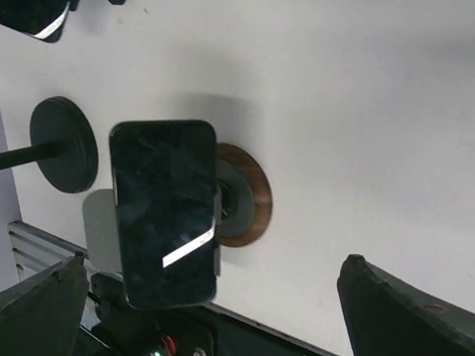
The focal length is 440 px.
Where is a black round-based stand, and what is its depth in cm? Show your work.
Position in the image: (60, 126)
Edges: (50, 98), (78, 191)
Size in pixels = √((78 − 50)² + (191 − 98)²) = 97 px
Actual size ≈ 10.8 cm
Distance = focal length × actual size / size in pixels = 440 × 10.8 / 97 = 49.0 cm
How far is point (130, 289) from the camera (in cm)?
32.9
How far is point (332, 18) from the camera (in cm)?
28.3
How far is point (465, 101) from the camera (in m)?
0.252
